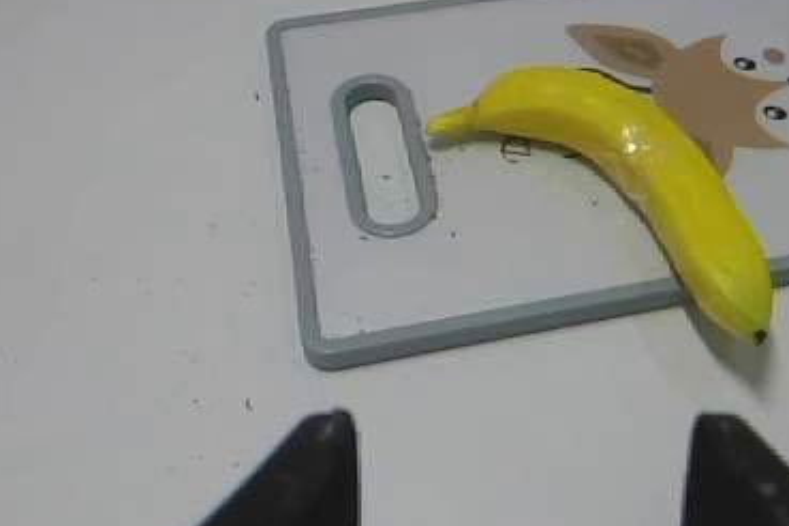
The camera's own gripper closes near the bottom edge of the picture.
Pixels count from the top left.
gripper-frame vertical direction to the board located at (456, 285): down
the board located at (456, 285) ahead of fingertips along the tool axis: 0.307 meters
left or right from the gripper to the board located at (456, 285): left
